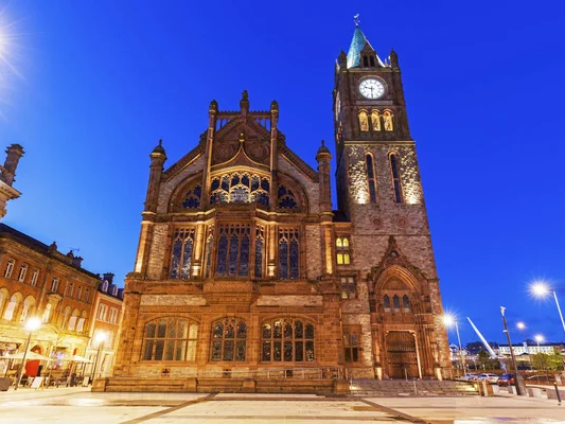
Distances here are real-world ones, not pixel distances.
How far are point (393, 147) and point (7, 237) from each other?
38.7 m

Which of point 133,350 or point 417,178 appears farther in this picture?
point 417,178

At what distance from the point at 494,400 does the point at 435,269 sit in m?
15.0

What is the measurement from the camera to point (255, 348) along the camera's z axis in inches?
1168

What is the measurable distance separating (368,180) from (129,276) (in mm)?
24886

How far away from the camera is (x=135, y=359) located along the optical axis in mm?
29816

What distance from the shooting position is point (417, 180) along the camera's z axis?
131 feet

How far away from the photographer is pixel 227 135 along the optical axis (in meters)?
39.1

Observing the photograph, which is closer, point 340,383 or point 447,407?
point 447,407

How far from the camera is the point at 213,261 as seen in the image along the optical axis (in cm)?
3207

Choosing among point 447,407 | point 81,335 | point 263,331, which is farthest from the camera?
point 81,335

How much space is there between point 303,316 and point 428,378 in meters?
11.9

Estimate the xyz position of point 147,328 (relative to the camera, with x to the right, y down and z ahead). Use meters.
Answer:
(-11.02, 9.50, 31.00)

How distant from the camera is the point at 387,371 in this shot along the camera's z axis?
3246 centimetres

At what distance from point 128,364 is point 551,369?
8611cm

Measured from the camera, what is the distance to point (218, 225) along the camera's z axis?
3323 cm

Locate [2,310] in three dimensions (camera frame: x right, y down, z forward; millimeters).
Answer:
(-25275, 8852, 34226)

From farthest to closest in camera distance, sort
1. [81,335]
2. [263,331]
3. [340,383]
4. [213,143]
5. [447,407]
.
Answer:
[81,335], [213,143], [263,331], [340,383], [447,407]

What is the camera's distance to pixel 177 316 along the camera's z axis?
31.0m

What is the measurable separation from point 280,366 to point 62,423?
20873mm

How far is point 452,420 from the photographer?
11970mm

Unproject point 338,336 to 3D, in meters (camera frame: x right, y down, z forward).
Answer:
(4.43, 9.81, 29.82)

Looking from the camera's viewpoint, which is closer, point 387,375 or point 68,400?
point 68,400
